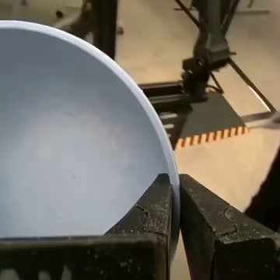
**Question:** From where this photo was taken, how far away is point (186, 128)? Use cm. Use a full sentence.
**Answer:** From where the picture was taken, point (186, 128) is about 70.4 cm away.

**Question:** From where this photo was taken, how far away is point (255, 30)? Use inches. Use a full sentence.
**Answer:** The distance between the lens and point (255, 30) is 128.7 in.

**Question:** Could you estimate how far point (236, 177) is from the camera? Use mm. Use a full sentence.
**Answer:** Point (236, 177) has a depth from the camera of 1702 mm.

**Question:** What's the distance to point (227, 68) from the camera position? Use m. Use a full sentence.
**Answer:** The distance between the lens and point (227, 68) is 2.568 m.

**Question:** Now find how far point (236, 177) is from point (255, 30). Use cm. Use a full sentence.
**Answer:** The estimated distance from point (236, 177) to point (255, 30) is 247.9 cm.

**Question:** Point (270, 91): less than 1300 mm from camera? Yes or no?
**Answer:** No

